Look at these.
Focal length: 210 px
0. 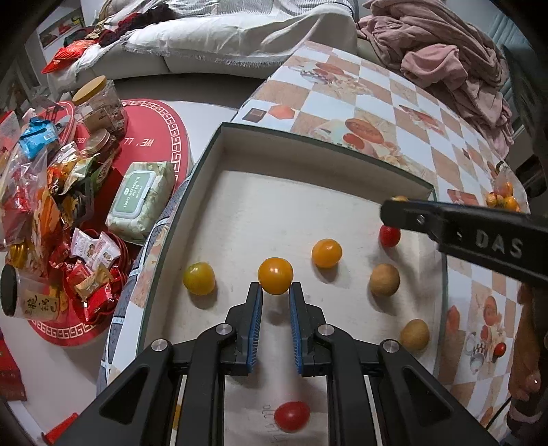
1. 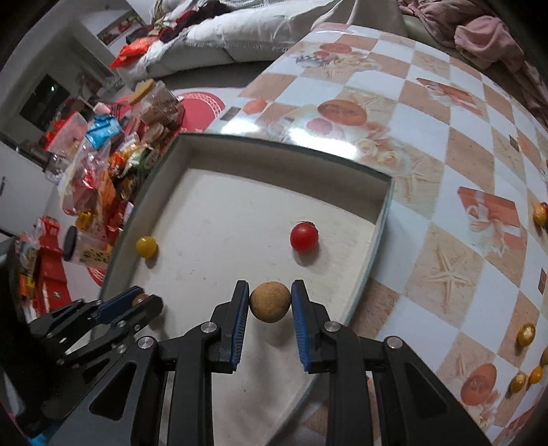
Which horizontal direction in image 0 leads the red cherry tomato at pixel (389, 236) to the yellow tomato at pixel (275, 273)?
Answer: left
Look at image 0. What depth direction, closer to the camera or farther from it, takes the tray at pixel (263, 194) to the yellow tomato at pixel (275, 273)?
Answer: closer
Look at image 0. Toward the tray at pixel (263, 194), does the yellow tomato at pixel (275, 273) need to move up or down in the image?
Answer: up
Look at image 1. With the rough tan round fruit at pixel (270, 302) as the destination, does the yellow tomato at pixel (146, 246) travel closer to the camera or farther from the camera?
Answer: closer
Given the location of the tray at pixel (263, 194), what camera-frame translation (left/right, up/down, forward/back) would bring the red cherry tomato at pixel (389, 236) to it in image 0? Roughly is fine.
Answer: 103 mm to the left, 35 mm up, 17 mm forward
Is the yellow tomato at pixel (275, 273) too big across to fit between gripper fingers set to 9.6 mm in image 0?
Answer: yes
